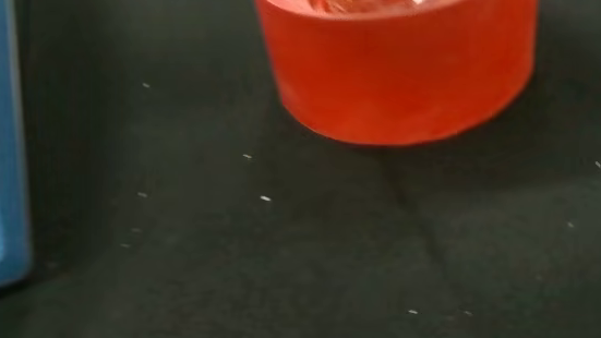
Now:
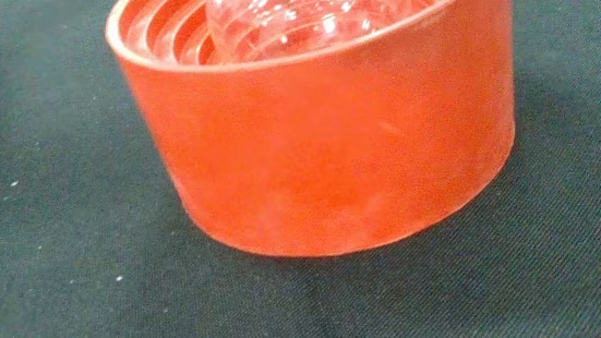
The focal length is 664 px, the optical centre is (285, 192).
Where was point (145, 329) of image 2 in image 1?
[274, 188]
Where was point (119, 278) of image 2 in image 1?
[247, 156]
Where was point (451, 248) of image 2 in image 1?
[484, 141]
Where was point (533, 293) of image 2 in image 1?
[539, 171]
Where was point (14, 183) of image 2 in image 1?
[146, 85]
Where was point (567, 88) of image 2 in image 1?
[572, 31]
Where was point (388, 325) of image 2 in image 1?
[443, 189]
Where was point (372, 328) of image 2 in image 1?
[432, 190]
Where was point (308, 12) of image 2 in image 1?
out of view
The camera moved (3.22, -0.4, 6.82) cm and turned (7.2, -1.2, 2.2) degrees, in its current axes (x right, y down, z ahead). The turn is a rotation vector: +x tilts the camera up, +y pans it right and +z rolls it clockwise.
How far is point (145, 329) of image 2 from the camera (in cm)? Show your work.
In image 1: (274, 188)
Lens distortion: small
With the camera's turn undone = (274, 188) rotated by (-7.2, 1.2, -2.2) degrees = (289, 272)
Parallax in x = 289 - 145 = 144 px
Pixels from centre = 289 - 285 = 4 px
Depth = (focal length * move right - pixels from centre * move ahead) / parallax = (664 * 3.22 - 4 * 6.82) / 144 = (2138.08 - 27.28) / 144 = 2110.8 / 144 = 14.7 cm
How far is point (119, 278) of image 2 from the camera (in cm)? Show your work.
In image 1: (247, 156)
Lens distortion: small
With the camera's turn undone = (247, 156) rotated by (-7.2, 1.2, -2.2) degrees = (261, 241)
Parallax in x = 261 - 119 = 142 px
Pixels from centre = 261 - 285 = -24 px
Depth = (focal length * move right - pixels from centre * move ahead) / parallax = (664 * 3.22 - (-24) * 6.82) / 142 = (2138.08 - (-163.68)) / 142 = 2301.76 / 142 = 16.2 cm
